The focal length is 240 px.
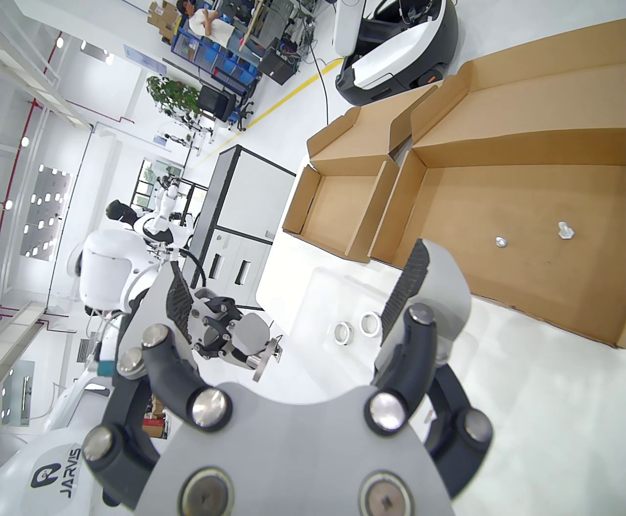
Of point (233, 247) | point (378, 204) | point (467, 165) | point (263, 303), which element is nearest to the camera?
point (467, 165)

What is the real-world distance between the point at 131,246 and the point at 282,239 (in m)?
0.549

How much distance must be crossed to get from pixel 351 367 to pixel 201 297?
0.343 meters

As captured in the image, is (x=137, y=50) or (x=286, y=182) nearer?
(x=286, y=182)

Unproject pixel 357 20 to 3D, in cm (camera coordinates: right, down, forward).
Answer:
(30.4, -122.9, 116.1)

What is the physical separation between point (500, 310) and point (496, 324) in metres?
0.020

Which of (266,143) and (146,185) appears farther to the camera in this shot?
(146,185)

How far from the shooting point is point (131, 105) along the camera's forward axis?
16.295 ft

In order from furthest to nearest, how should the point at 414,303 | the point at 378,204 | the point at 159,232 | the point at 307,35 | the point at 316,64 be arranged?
1. the point at 307,35
2. the point at 316,64
3. the point at 159,232
4. the point at 378,204
5. the point at 414,303

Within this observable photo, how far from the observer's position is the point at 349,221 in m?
0.591

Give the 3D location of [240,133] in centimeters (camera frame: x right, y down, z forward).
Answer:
(-109.8, -212.9, 419.9)

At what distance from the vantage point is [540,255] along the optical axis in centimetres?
28.0

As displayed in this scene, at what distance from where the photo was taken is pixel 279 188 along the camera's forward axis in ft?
3.708

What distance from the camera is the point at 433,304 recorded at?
0.249 ft

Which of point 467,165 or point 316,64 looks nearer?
point 467,165

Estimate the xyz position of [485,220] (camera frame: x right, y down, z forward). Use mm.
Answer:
(285, -49, 345)

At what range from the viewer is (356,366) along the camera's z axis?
18.55 inches

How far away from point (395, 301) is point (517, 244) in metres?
0.342

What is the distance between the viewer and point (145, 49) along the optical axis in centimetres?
364.4

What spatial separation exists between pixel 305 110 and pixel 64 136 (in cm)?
555.1

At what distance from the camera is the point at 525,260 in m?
0.293

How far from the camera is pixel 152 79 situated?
4486 mm

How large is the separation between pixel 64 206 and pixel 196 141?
3096 millimetres
